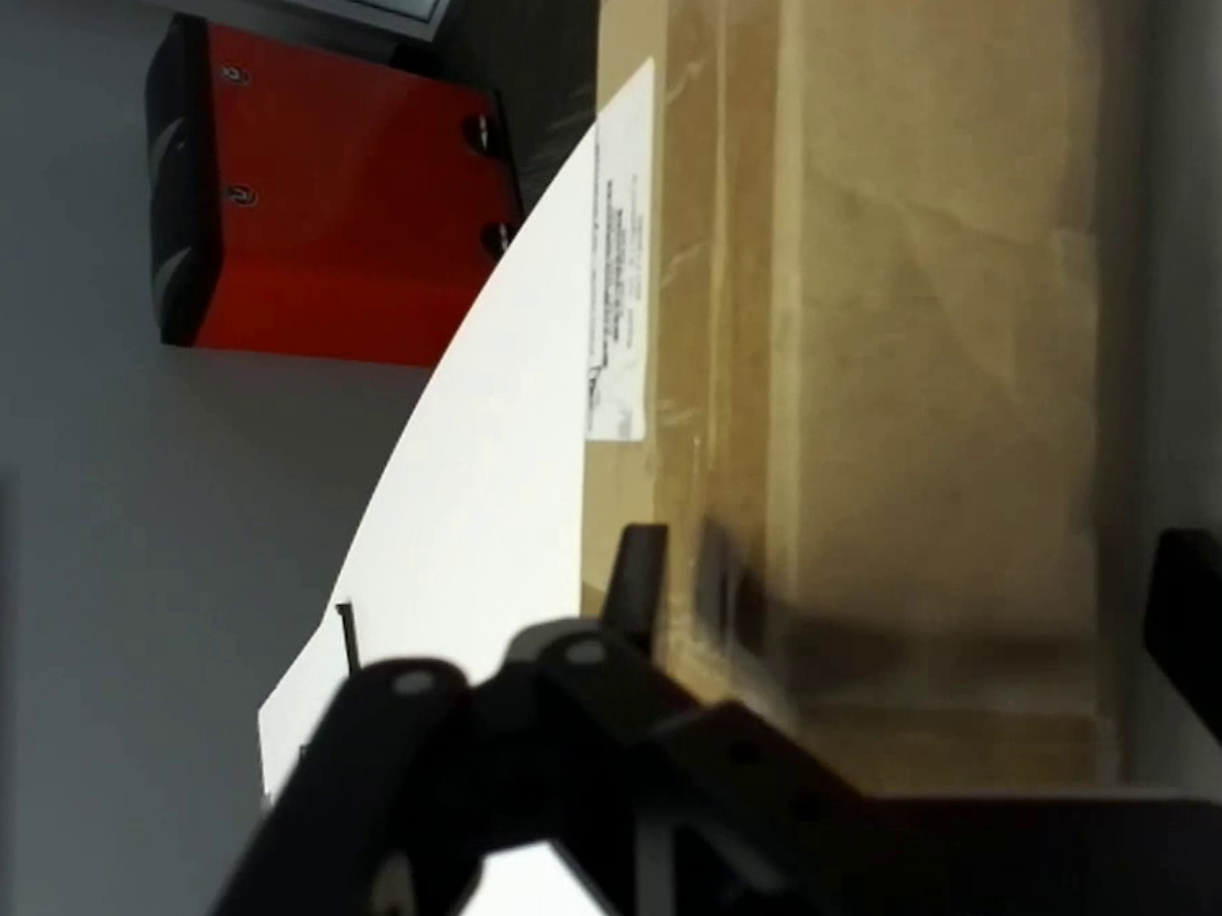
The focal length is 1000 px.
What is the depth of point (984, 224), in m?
0.136
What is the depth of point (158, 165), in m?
1.947
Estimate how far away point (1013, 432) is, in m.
0.136
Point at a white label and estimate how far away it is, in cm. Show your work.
Location: (623, 121)
Opposite edges: (615, 441), (625, 83)
Size in pixels = sqrt((625 - 615)^2 + (441 - 83)^2) = 358 px
Real size ≈ 7.7 cm
Depth = focal length * real size / size in pixels = 1000 * 7.7 / 358 = 21.5 cm
